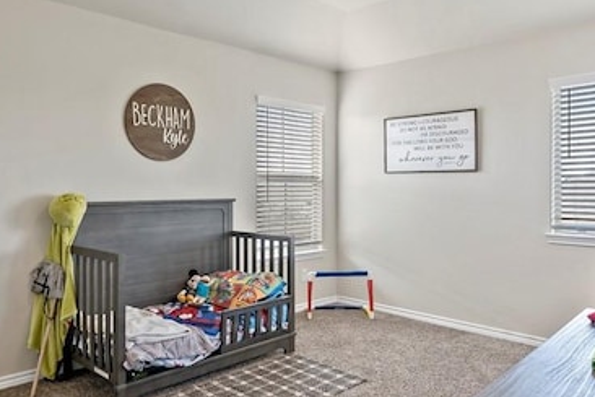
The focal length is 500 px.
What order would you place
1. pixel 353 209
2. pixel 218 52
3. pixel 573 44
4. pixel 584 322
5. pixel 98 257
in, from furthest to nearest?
pixel 353 209 > pixel 218 52 > pixel 573 44 > pixel 98 257 > pixel 584 322

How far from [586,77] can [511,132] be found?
62 centimetres

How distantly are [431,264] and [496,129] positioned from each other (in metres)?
1.25

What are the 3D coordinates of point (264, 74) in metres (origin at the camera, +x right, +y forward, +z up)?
(-0.29, 4.34, 1.09)

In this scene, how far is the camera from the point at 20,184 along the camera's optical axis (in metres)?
3.02

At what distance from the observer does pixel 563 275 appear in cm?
350

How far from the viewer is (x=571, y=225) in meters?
3.48

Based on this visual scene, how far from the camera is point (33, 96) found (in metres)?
3.06

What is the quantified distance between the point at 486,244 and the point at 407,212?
2.51 ft

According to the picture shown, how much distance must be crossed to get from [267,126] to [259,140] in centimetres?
17

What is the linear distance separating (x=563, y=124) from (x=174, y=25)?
9.50 feet

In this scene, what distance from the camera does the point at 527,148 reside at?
366cm

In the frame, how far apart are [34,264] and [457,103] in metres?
3.29

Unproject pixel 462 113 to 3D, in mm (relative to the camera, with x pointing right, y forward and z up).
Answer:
(1344, 3982, 696)

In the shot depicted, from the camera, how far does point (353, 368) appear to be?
10.6 feet

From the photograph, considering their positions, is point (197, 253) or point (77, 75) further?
point (197, 253)

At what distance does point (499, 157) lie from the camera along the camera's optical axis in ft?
12.5

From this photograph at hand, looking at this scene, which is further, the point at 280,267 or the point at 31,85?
the point at 280,267

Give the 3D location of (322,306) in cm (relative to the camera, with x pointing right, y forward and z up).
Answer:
(25, 478, -103)

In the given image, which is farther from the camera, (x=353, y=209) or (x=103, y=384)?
(x=353, y=209)

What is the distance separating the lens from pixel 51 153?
124 inches

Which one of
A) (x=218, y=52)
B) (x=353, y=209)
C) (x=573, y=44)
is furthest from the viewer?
(x=353, y=209)

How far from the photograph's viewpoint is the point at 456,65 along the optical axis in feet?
13.2
